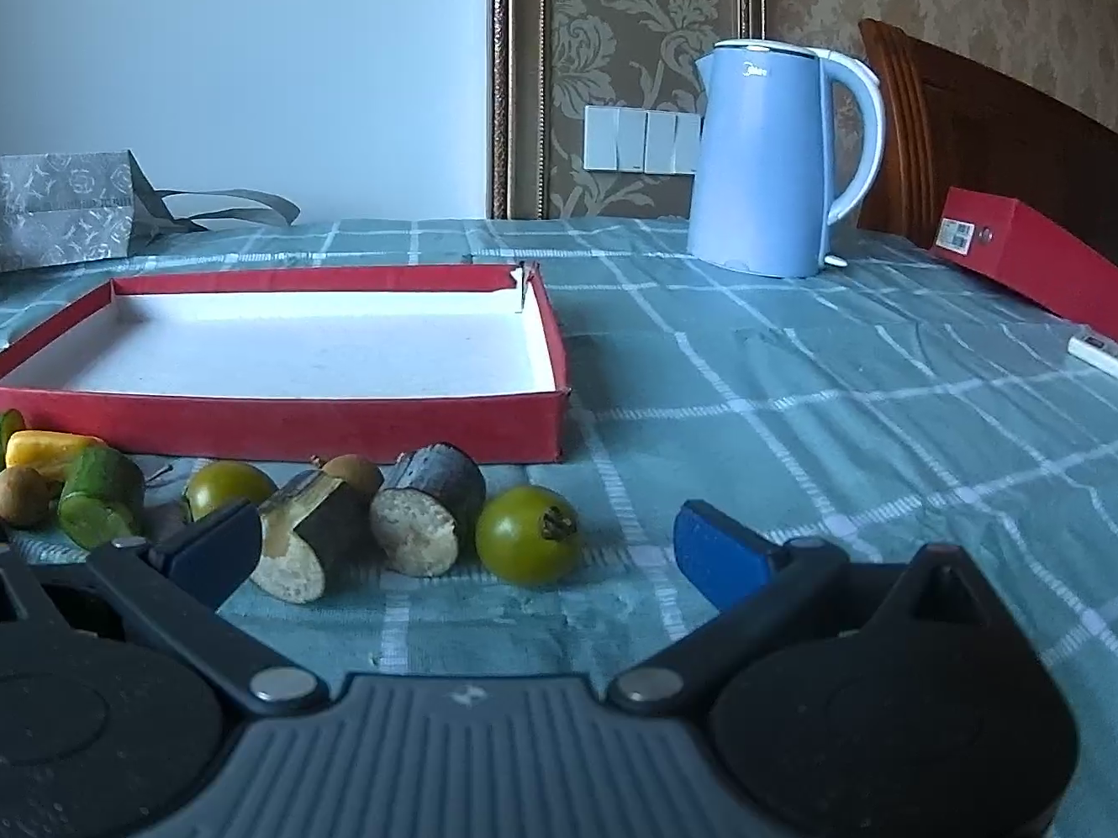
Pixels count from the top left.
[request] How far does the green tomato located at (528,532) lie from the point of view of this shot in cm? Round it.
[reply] About 19 centimeters.
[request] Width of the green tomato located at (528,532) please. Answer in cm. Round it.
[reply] Roughly 3 centimeters.
